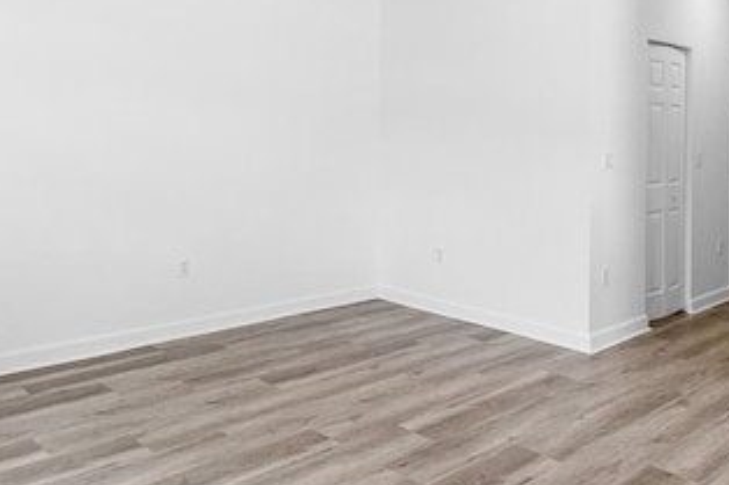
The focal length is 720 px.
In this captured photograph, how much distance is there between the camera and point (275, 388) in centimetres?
398

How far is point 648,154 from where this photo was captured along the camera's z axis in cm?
548

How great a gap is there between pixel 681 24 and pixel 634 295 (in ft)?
6.89

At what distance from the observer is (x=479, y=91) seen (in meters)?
5.28

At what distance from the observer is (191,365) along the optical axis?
168 inches

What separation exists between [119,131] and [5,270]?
1.05 m

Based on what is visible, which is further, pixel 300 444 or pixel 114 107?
pixel 114 107

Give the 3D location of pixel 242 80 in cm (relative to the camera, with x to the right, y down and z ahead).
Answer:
(-87, -115, 496)

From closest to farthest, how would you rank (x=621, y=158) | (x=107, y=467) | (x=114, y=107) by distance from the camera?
(x=107, y=467) → (x=114, y=107) → (x=621, y=158)

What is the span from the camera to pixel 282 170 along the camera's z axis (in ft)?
17.5

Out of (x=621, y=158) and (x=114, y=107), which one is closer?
(x=114, y=107)

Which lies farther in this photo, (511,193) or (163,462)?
(511,193)

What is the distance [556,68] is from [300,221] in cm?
212

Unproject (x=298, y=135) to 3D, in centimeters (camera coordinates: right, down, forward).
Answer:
(-51, -82, 540)

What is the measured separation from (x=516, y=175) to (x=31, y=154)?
3.17 metres

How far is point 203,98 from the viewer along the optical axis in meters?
4.74

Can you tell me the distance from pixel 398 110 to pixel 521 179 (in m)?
1.26

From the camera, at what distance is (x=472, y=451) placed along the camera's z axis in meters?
3.31

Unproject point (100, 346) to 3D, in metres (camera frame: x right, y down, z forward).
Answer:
(-1.61, 0.63, 4.40)

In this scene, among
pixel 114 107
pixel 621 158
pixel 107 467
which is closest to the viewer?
pixel 107 467

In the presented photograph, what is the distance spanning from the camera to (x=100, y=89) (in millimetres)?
4199

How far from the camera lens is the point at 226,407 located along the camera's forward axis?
3.68 m

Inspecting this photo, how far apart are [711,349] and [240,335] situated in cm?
304
